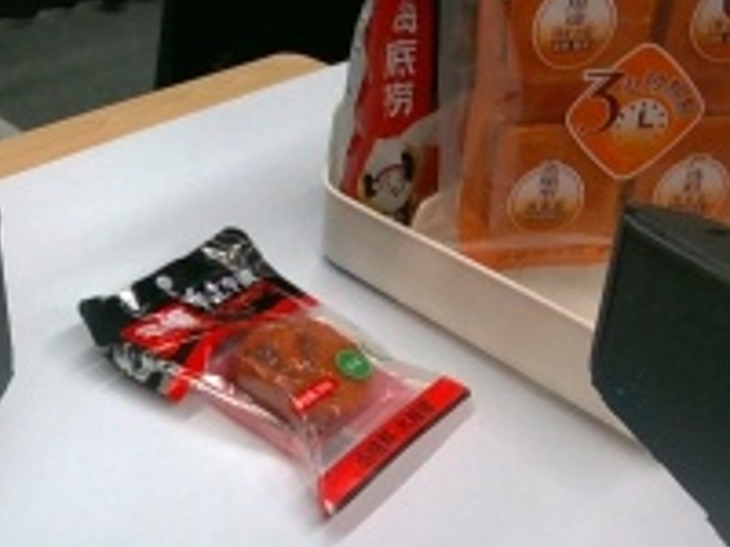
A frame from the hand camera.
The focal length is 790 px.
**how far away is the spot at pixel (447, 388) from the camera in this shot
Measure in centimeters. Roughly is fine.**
37 centimeters

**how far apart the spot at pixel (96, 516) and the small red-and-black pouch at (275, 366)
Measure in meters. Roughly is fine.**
0.10 meters

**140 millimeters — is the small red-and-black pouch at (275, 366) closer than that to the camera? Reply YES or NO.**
NO

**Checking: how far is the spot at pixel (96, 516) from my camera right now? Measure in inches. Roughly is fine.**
11 inches

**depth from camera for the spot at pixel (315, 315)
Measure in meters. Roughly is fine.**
0.39 meters

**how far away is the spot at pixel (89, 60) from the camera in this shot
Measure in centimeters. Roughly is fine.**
227 centimeters

